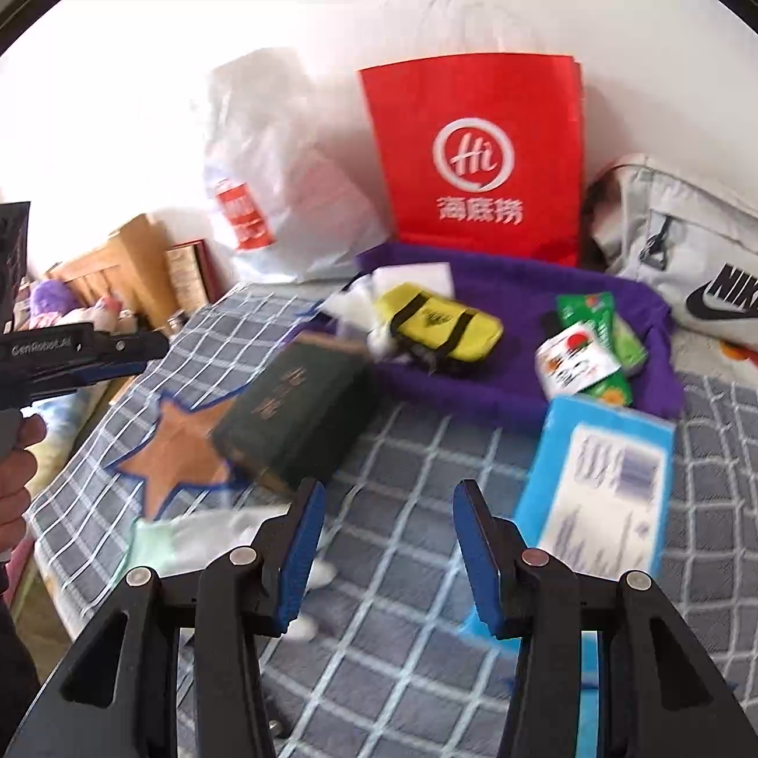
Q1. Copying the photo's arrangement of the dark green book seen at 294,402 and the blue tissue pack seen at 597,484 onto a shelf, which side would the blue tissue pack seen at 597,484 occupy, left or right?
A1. right

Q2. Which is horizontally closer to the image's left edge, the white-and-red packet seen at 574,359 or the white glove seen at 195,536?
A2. the white glove

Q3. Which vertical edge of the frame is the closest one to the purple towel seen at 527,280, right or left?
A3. right

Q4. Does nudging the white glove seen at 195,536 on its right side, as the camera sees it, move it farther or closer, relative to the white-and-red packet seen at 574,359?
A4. farther

